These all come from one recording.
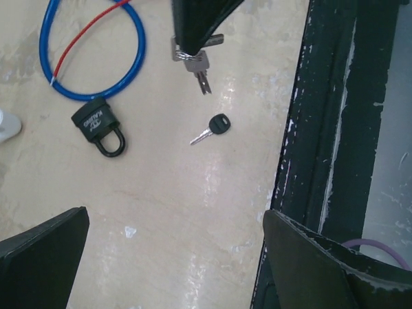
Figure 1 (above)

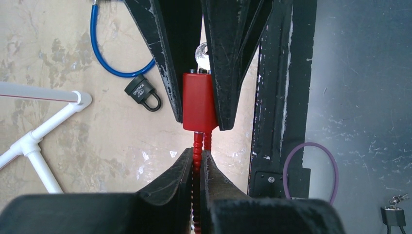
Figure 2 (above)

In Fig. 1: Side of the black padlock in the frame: left.
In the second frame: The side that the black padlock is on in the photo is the left.
